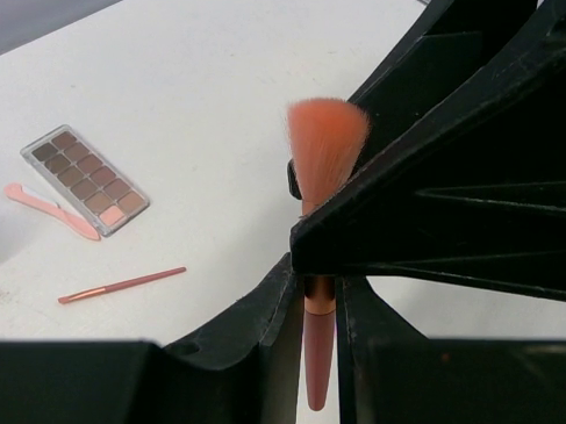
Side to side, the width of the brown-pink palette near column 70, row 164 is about 2.0 inches.
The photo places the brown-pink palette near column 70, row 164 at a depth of 17.3 inches.
